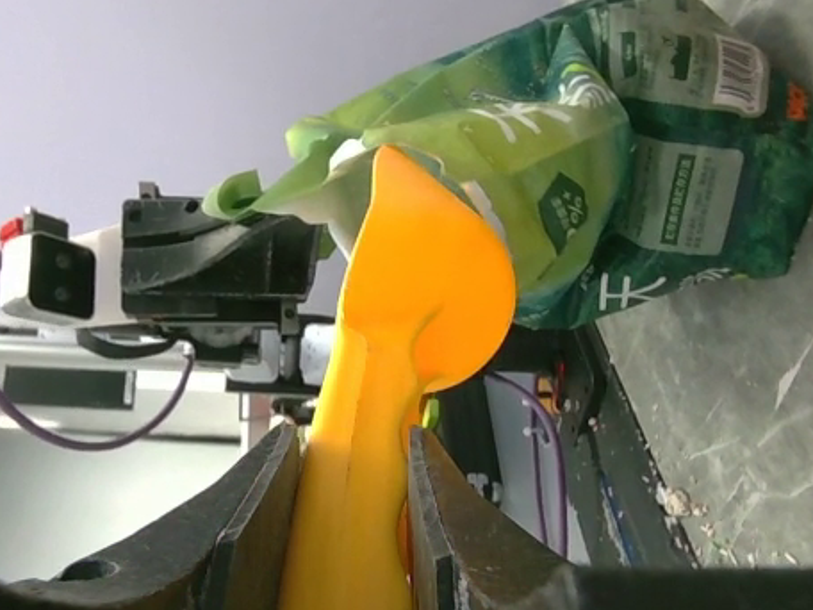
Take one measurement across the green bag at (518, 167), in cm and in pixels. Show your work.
Real span ≈ 14.1 cm
Edges: (487, 40), (559, 327)
Span in pixels = √((559 - 487)² + (327 - 40)²) = 296 px
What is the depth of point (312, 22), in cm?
71.4
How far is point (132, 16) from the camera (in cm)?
71.8
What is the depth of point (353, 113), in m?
0.351
